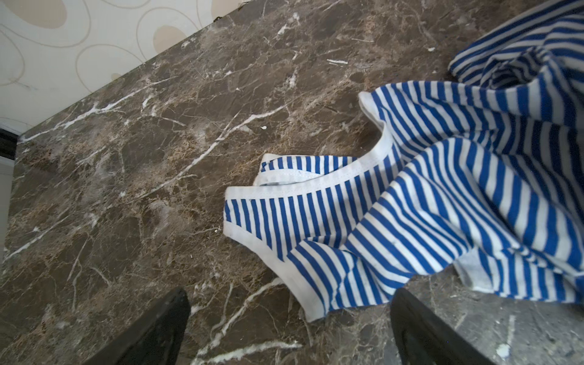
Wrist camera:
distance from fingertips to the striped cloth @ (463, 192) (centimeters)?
roughly 13.8 cm
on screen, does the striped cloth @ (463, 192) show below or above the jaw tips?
above
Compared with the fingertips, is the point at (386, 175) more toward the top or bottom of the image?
top
